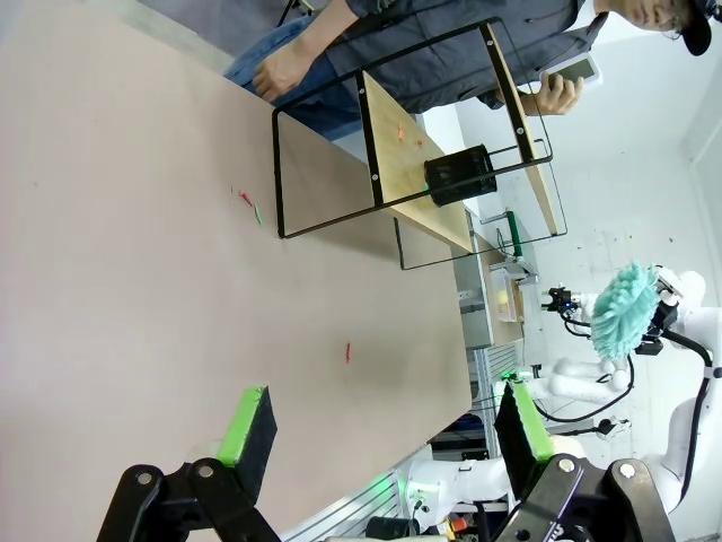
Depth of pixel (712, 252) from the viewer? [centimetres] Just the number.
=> 253.8
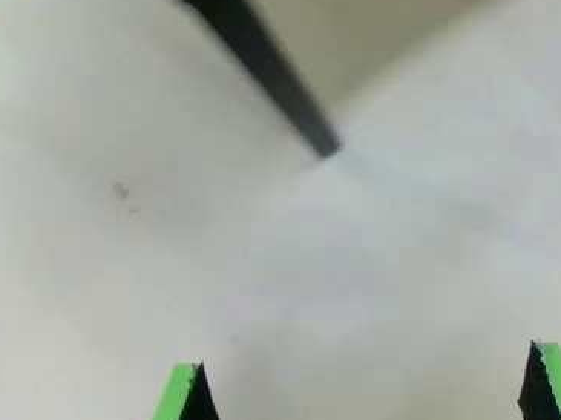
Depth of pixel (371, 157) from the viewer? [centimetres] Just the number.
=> 24.1
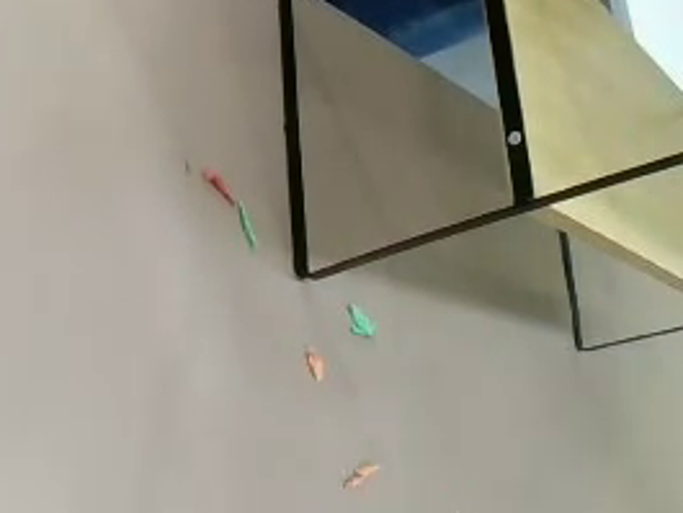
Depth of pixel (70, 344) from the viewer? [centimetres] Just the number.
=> 41.8
